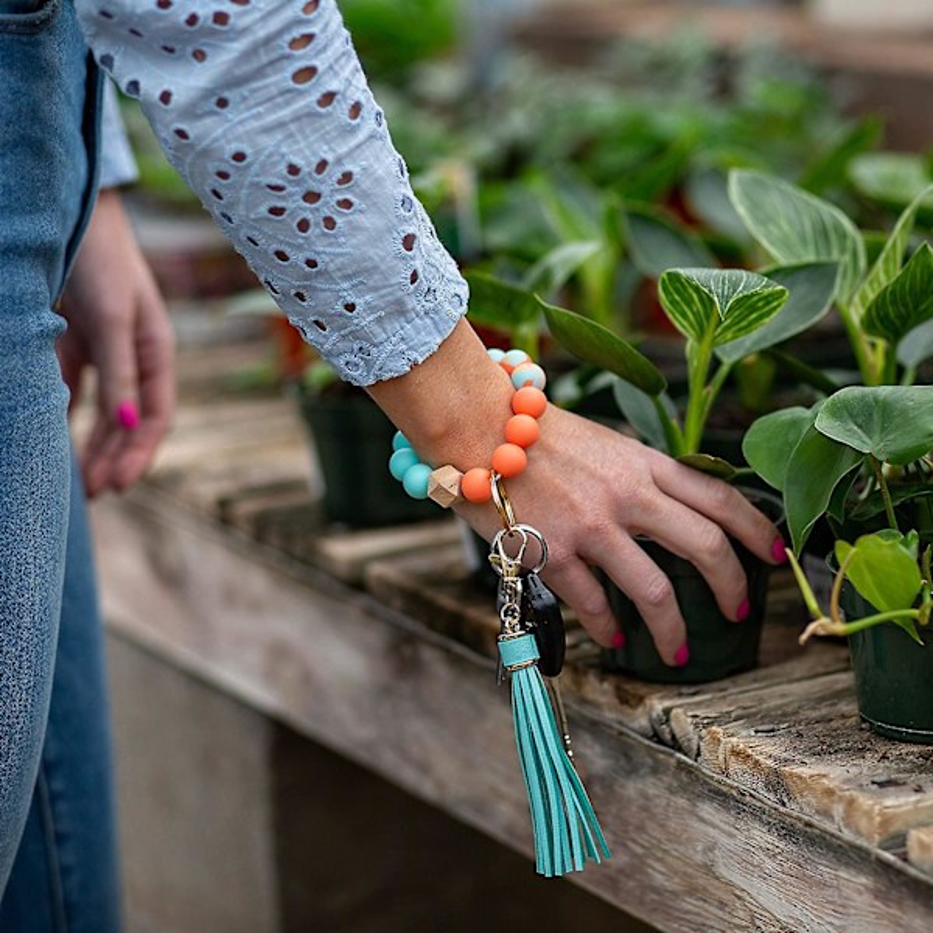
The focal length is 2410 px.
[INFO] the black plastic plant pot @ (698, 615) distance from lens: 117 cm
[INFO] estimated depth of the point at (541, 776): 109 cm
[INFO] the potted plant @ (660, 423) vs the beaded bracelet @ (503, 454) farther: The potted plant
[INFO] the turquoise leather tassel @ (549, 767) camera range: 108 cm
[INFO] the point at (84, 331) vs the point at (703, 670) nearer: The point at (703, 670)
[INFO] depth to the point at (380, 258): 99 cm
